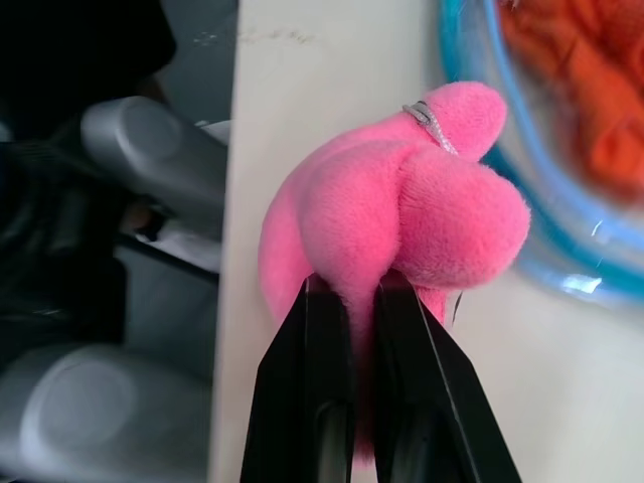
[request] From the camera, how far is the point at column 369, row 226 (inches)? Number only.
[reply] 3.0
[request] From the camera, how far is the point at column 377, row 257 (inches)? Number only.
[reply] 3.1
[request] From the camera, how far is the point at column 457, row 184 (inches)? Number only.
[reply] 3.1
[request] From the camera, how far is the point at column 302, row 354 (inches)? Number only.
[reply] 2.6
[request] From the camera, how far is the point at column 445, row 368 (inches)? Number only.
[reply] 2.5
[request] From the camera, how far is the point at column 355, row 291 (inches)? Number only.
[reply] 3.0
